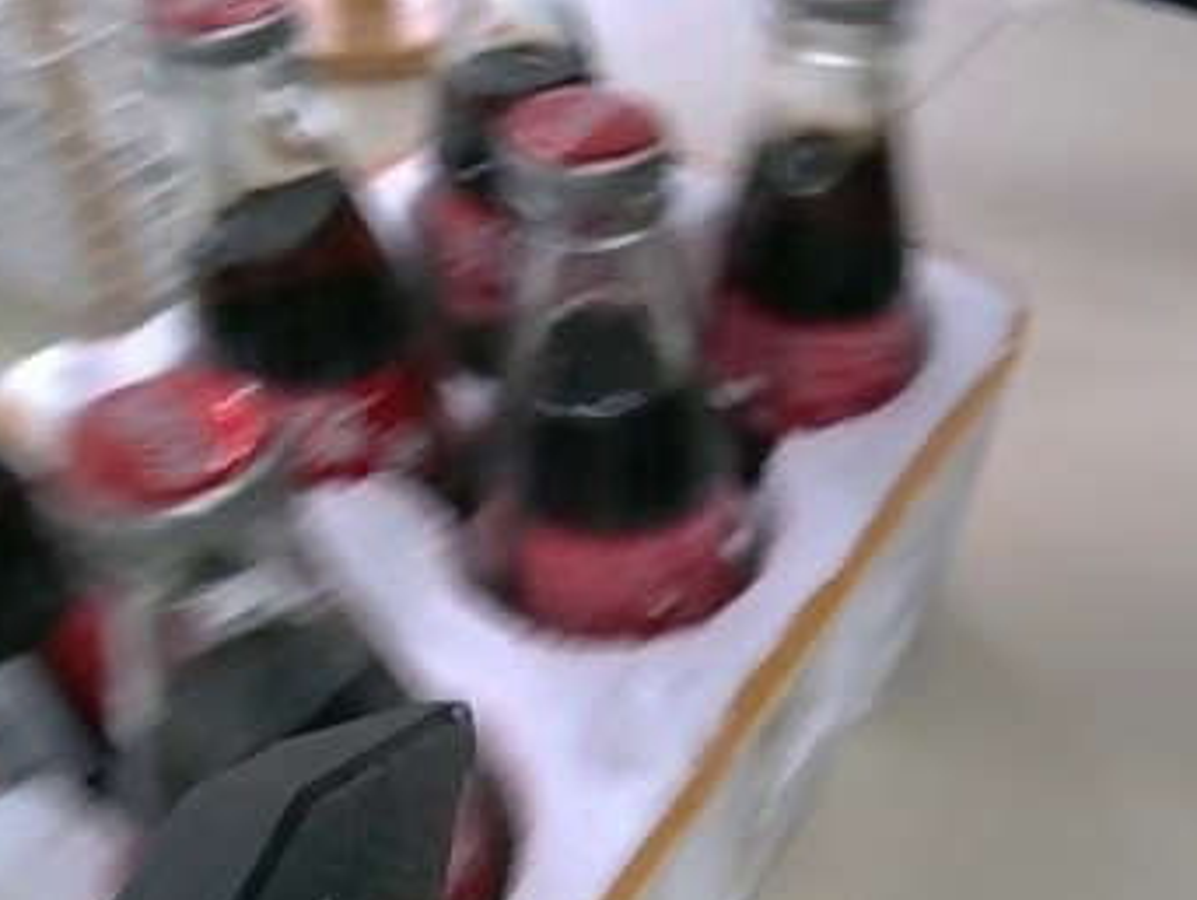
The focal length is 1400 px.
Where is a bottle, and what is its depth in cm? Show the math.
Pixel: (624, 516)
Endpoints: (619, 96), (619, 635)
Size in pixels = 635 - 96 = 539 px
Actual size ≈ 9.7 cm
Distance from the camera = focal length * actual size / size in pixels = 1400 * 9.7 / 539 = 25.2 cm
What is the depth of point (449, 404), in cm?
30.7
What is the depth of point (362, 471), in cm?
29.1
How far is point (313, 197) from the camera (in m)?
0.274
